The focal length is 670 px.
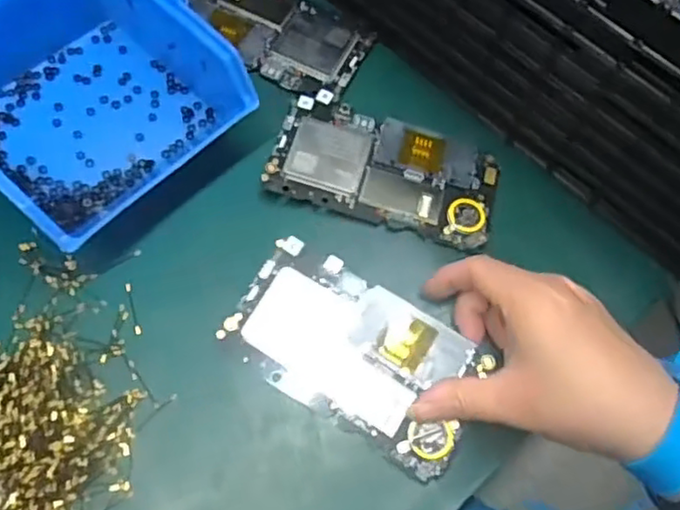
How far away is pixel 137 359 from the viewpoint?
327mm

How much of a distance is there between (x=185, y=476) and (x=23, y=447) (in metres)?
0.07

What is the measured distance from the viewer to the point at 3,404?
310 millimetres

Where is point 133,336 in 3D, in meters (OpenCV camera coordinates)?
(-0.100, 0.039, 0.331)

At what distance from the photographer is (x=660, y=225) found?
353 millimetres

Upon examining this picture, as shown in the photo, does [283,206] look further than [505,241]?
No

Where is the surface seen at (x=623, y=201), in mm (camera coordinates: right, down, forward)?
(156, -30, 361)

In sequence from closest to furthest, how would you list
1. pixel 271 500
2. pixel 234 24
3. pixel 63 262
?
pixel 271 500, pixel 63 262, pixel 234 24

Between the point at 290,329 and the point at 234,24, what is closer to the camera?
the point at 290,329

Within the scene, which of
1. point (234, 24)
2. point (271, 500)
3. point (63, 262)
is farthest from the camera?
point (234, 24)

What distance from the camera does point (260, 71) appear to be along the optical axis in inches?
15.32

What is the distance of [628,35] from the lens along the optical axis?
28.8cm

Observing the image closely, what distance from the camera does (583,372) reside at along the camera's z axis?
0.28m

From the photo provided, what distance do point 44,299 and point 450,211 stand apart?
0.21m

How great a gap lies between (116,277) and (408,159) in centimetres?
16.8

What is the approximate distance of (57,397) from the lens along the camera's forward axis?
0.31 meters

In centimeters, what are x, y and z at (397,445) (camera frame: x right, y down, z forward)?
(2.7, 8.8, 31.7)

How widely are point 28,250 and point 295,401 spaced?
156mm

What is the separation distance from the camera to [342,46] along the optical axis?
1.303ft

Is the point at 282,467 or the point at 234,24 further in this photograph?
the point at 234,24

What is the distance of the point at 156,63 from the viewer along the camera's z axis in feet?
1.27

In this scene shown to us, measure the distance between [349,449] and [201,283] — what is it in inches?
4.34

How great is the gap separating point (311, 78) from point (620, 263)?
0.21 metres
